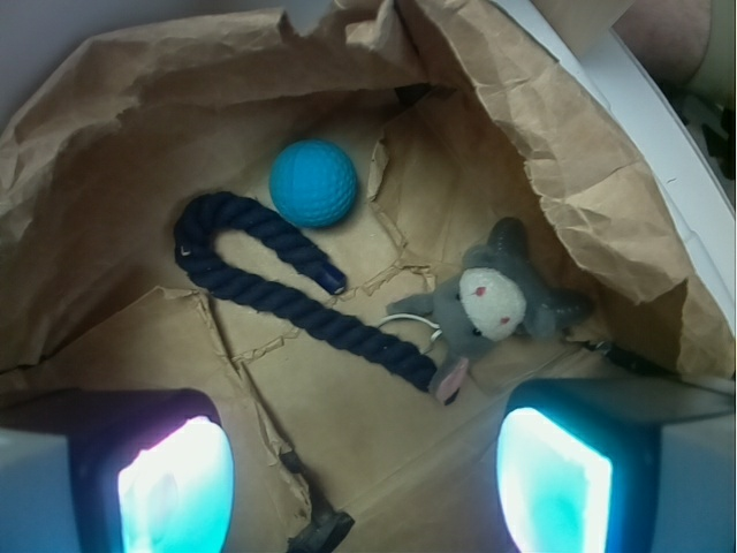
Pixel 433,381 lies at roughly eighteen centimetres from the camera.
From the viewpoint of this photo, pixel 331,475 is nineteen centimetres away.
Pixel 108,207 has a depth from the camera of seventeen centimetres.
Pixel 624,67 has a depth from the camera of twenty centimetres.
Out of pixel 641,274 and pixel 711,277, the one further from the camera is pixel 711,277.
